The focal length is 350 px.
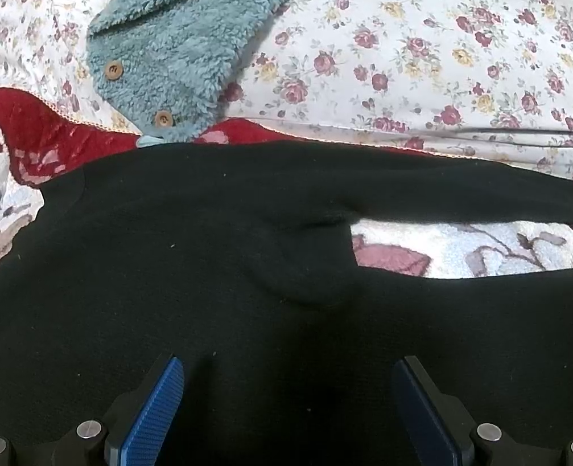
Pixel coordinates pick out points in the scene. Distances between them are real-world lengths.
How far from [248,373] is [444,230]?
0.180m

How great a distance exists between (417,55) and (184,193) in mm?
324

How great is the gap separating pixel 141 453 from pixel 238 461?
57 millimetres

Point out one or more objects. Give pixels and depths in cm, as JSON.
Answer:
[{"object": "flowered sheet", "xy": [461, 17], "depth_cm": 35.0}, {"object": "teal fleece garment", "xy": [188, 0], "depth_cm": 38.1}]

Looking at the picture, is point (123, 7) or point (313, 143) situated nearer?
point (313, 143)

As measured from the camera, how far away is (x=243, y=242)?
7.67 inches

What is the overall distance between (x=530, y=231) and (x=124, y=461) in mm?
303

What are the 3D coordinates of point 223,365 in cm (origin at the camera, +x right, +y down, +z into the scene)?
(-2.7, 5.6, 14.0)

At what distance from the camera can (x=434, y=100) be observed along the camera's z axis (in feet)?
1.222

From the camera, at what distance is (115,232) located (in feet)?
0.655

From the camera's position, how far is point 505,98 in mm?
352

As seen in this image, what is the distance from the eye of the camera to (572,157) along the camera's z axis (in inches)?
13.85

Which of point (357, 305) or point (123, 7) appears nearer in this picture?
point (357, 305)

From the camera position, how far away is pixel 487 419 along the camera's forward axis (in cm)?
12.0

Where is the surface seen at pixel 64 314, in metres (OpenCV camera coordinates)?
(-0.116, 0.039, 0.153)

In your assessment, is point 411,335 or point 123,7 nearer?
point 411,335

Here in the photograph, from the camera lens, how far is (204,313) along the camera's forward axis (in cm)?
16.1

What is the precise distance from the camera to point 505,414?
0.395 ft
